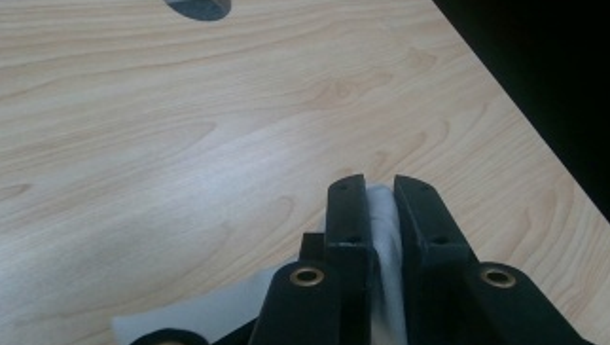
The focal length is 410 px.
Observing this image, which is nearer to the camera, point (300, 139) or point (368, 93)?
point (300, 139)

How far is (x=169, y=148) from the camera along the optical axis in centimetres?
23.7

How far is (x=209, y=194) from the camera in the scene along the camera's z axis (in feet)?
0.762

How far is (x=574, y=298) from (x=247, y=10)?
332mm

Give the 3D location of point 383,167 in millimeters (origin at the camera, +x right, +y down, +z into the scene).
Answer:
(56, -3, 289)

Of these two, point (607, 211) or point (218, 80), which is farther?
point (607, 211)

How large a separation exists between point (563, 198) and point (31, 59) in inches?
15.98

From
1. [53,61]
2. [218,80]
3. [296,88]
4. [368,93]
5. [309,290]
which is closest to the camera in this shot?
[309,290]

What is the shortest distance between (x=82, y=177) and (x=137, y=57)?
86 mm

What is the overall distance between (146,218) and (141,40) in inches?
4.72

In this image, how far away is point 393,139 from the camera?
12.05 inches

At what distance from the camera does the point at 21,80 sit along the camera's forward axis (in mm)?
226

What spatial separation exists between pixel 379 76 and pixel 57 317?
266 millimetres

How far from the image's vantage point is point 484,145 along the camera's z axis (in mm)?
343

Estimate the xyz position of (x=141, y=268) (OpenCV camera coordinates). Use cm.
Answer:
(-7.7, 4.5, 20.1)

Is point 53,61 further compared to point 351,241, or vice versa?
point 53,61

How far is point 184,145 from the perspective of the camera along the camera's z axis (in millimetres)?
242

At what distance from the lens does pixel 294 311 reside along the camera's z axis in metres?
0.063

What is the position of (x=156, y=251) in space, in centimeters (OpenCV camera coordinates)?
(-7.2, 3.9, 20.7)

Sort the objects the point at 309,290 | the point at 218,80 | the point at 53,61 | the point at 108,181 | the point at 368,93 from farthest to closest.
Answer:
the point at 368,93 > the point at 218,80 > the point at 53,61 > the point at 108,181 > the point at 309,290

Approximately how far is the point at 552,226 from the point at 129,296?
12.43 inches

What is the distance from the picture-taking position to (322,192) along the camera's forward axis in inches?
10.26

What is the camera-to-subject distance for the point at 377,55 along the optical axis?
34.6 cm
